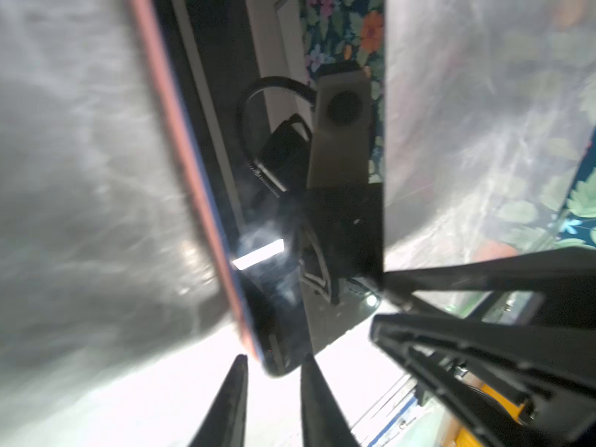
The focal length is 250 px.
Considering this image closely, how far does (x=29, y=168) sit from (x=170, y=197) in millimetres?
31

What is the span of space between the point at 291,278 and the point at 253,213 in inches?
1.52

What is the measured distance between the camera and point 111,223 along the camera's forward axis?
0.065 m

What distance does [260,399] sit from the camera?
0.068 meters

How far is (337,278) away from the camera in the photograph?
10.4 cm

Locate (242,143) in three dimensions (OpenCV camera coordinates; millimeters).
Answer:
(-18, -23, 78)

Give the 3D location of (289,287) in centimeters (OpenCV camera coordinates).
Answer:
(-0.5, 2.8, 11.6)

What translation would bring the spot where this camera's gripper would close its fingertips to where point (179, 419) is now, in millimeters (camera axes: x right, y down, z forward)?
(-44, 30, 13)

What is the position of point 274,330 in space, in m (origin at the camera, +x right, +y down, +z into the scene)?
(-0.012, 0.049, 0.121)

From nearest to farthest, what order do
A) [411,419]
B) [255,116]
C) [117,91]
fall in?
[117,91] → [255,116] → [411,419]

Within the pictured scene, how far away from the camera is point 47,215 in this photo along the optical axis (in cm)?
5.6

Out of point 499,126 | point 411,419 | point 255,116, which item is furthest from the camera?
point 411,419

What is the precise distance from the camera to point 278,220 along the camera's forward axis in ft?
0.314

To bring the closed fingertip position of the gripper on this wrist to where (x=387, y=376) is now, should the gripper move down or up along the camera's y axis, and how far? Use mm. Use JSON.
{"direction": "down", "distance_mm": 83}

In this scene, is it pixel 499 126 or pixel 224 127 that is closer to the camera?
pixel 224 127

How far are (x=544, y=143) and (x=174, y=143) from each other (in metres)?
0.338

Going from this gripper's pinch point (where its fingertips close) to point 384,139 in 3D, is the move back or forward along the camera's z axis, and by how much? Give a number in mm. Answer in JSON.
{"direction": "forward", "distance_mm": 28}

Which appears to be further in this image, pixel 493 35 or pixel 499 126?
pixel 499 126

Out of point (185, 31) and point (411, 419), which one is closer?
point (185, 31)

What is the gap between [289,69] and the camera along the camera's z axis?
78 mm

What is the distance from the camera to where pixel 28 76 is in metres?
0.047

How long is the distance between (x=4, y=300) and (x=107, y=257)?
0.079 ft

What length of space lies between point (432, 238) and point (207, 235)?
0.550 ft

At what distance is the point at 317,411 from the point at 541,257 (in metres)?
0.111

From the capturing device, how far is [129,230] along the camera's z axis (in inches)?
2.69

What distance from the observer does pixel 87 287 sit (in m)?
0.067

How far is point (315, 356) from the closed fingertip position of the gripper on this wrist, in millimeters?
66
